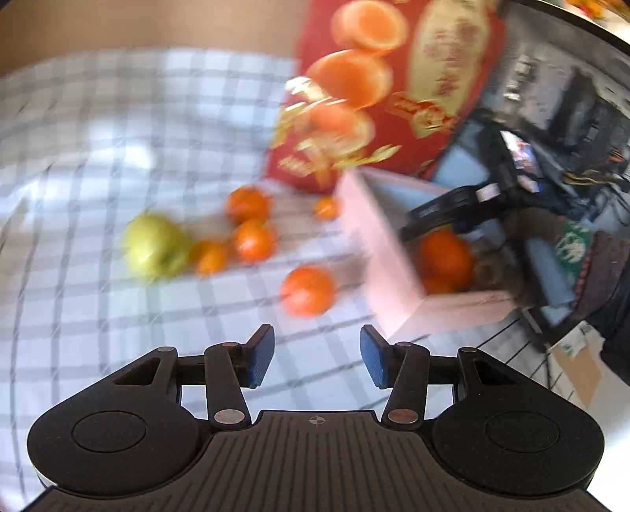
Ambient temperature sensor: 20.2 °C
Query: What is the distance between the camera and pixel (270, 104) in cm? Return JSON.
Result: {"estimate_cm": 36.0}
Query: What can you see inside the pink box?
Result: A round orange fruit is in the pink box.
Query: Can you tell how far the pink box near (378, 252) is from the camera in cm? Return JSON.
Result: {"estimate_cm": 27.5}
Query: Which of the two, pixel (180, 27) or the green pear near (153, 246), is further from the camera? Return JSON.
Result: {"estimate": "pixel (180, 27)"}
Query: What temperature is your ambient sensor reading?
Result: 20.2 °C
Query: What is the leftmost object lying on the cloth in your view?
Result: A green, pear-like fruit
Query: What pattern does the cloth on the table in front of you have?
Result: A grid of dark lines
